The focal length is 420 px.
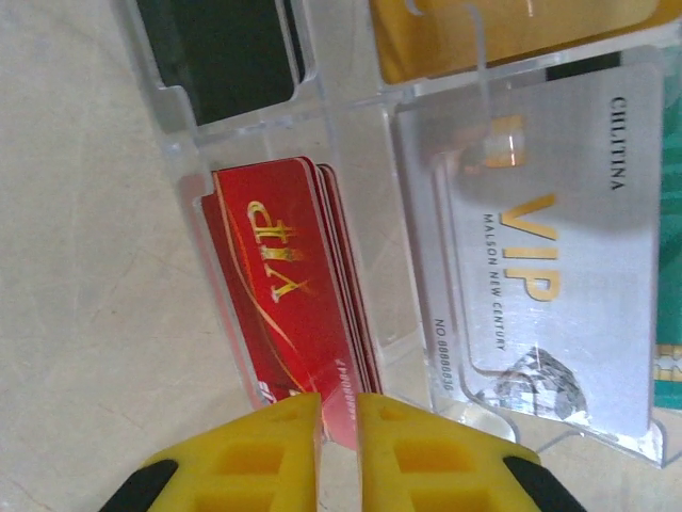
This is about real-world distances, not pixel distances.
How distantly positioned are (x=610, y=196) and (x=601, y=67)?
2.5cm

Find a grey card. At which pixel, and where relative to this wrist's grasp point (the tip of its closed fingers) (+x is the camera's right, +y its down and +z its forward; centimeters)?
(554, 268), offset (5.0, -3.3, 0.4)

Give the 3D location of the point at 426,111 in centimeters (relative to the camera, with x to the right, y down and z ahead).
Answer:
(2.1, -3.4, 9.7)

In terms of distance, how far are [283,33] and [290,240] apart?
4.6 centimetres

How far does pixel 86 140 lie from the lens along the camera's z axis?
0.382 ft

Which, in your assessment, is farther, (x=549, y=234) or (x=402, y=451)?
(x=549, y=234)

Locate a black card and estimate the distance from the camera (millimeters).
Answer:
(225, 54), 94 millimeters

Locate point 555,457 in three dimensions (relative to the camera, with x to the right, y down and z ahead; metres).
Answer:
(0.137, 0.124, 0.256)

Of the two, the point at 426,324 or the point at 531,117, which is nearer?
the point at 531,117

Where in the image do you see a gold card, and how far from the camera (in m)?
[501,32], 0.083 m

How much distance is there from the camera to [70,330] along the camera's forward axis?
4.88 inches

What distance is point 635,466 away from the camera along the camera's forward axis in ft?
1.009

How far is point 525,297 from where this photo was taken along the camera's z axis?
10.3 centimetres

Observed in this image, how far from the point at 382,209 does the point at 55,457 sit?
0.137m

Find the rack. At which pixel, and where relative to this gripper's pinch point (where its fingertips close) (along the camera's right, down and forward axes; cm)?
(352,118), offset (0.5, -8.5, 5.7)

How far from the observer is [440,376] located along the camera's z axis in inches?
4.98

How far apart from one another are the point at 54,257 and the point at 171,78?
6.1 cm

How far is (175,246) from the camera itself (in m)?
0.133

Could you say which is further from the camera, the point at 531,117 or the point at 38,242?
the point at 38,242

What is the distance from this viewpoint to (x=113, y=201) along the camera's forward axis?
0.402 feet

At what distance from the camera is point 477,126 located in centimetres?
9.3
